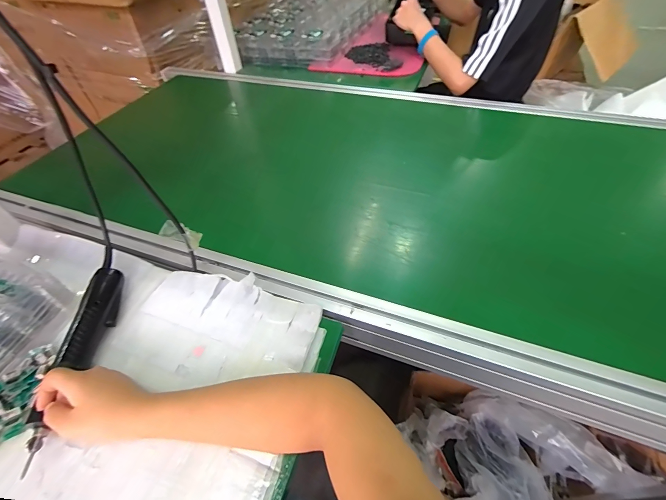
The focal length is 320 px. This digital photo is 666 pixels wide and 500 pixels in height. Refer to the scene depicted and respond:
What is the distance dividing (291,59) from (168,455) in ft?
3.590

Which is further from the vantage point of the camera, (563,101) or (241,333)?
(563,101)

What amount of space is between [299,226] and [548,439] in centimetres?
105.6

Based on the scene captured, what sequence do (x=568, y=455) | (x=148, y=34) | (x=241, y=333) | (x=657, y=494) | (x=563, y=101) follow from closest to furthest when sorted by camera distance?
(x=241, y=333) → (x=657, y=494) → (x=568, y=455) → (x=563, y=101) → (x=148, y=34)

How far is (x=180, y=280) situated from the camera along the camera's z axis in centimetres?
46.0

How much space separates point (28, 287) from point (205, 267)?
0.208 meters

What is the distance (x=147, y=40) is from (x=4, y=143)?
4.846 ft

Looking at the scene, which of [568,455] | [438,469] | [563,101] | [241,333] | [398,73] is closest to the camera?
[241,333]

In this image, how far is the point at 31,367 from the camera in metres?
0.380

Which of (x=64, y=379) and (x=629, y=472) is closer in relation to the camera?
(x=64, y=379)

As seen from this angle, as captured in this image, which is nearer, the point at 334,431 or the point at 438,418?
the point at 334,431

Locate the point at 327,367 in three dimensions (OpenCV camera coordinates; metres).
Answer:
(-0.006, 0.142, 0.386)

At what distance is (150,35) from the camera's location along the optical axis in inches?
52.55

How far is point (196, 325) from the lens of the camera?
416mm

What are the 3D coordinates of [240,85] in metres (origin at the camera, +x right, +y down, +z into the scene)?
(-0.304, -0.538, 1.045)

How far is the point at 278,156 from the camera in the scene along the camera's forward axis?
1227 mm

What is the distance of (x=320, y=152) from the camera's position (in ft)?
4.065

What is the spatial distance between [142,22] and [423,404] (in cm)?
179.0

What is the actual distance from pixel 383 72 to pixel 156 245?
787 mm

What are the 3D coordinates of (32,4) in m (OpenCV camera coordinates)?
(-1.278, -1.044, 1.360)

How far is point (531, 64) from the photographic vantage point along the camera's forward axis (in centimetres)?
97.9

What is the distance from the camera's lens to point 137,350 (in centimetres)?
39.8

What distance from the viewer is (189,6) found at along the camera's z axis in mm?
1415
